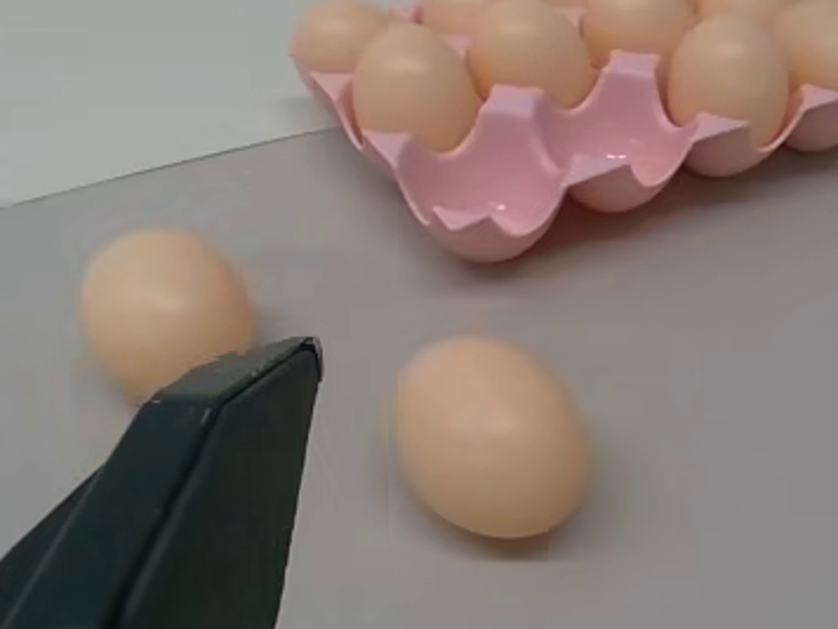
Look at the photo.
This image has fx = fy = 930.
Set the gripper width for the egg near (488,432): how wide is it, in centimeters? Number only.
4.1
